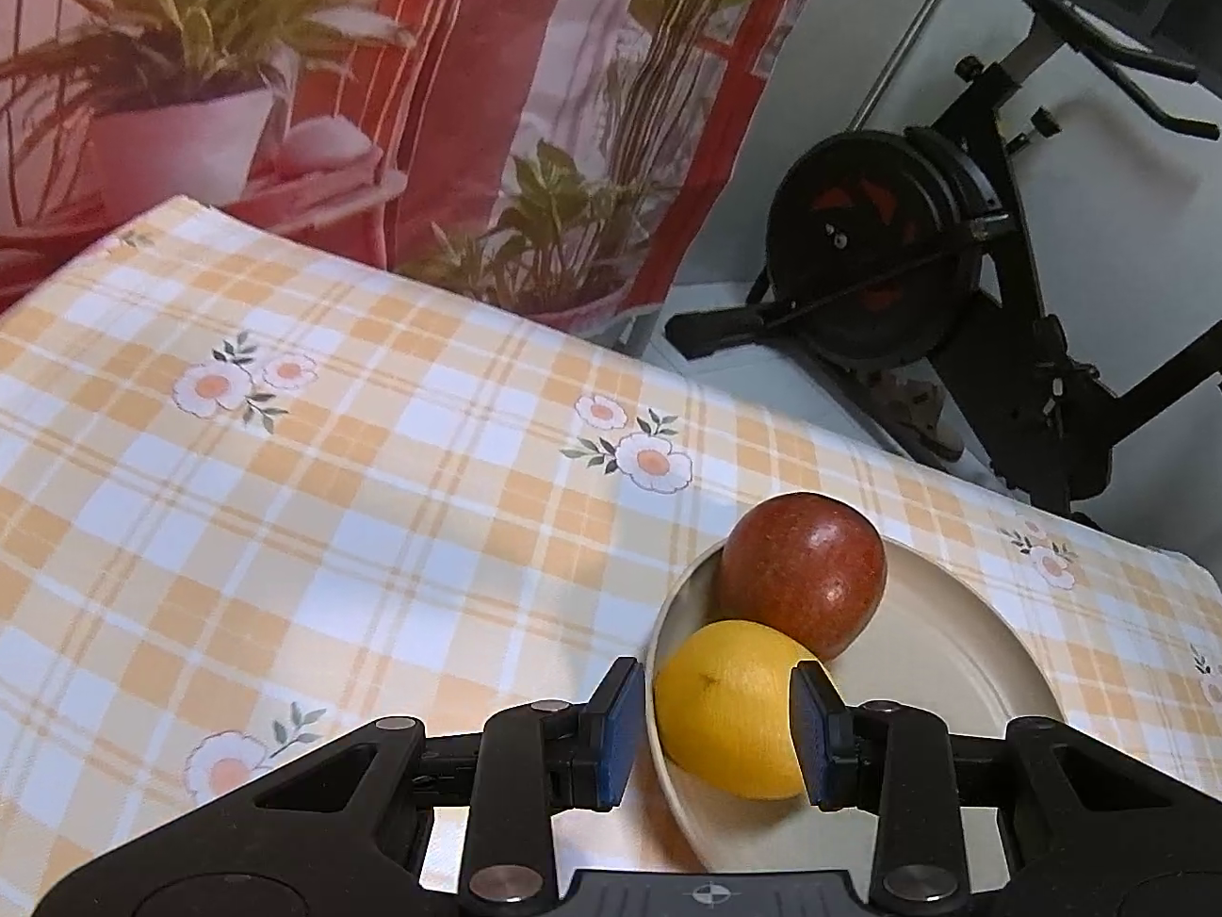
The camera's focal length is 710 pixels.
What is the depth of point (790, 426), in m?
0.411
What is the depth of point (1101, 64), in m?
0.977
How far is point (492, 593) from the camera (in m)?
0.249
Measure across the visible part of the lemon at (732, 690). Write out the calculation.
True size ≈ 5.3 cm
Opposite edges: (723, 789), (739, 620)
Size in pixels = √((739 - 723)² + (789 - 620)²) = 170 px
